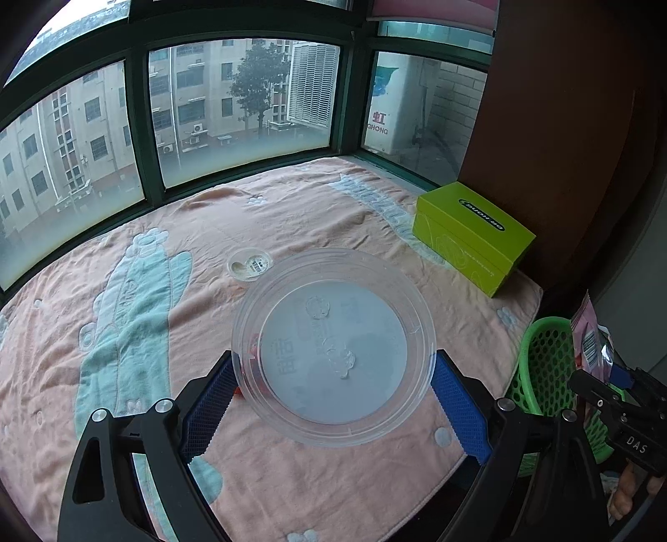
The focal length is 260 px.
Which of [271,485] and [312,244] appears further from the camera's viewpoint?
[312,244]

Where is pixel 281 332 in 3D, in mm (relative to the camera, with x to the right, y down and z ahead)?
(-24, 22, 117)

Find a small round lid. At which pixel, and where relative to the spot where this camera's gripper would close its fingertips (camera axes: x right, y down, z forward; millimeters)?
(249,264), offset (-120, -62, 230)

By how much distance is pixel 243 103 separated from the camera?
1.705 ft

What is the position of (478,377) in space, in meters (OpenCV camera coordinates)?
(0.188, 0.121, 0.278)

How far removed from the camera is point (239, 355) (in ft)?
0.353

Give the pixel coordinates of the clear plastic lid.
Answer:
(333,346)

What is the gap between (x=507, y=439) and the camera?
0.167 feet

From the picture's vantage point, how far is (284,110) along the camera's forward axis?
2.013 feet

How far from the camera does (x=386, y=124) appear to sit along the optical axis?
89.9 cm

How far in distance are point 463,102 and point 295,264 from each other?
1266 millimetres

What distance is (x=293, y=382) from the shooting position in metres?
0.109

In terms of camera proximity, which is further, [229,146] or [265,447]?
[229,146]

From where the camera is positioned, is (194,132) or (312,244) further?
(194,132)

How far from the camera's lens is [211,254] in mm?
401

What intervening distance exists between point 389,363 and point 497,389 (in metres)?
0.261

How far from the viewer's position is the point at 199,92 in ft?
1.381

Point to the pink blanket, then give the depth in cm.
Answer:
[292,217], 49.4 cm

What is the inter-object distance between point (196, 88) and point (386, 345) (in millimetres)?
666

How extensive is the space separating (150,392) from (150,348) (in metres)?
0.063
